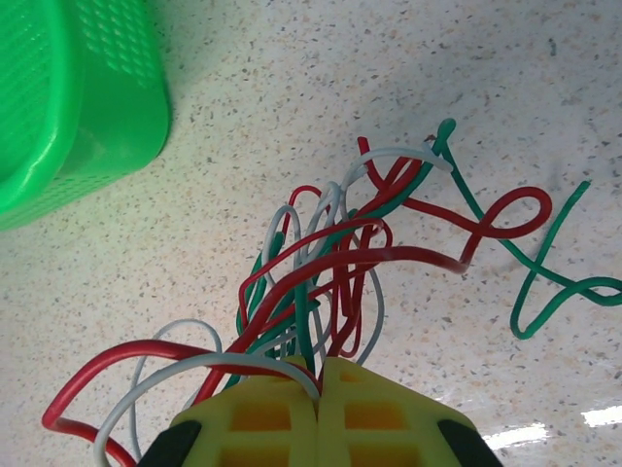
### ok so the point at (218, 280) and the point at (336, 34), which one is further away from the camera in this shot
The point at (218, 280).

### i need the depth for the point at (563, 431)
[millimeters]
168 mm.

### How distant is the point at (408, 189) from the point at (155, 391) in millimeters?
244 mm.

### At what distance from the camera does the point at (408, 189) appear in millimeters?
110 mm.

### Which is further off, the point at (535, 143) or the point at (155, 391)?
The point at (155, 391).

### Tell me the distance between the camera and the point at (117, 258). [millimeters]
280 mm.

